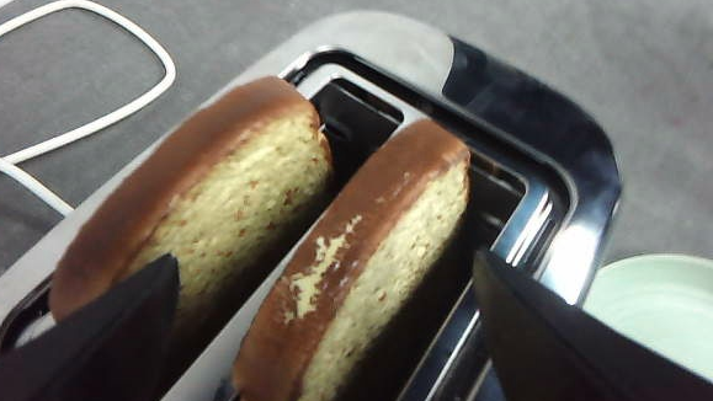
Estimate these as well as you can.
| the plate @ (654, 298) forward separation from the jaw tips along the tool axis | 20.2 cm |
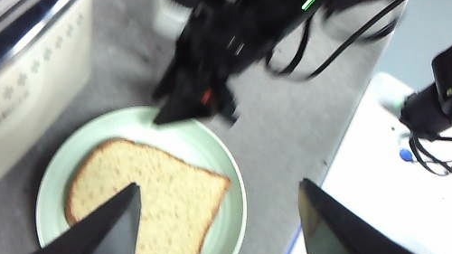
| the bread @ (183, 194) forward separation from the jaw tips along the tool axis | 26.3 cm |
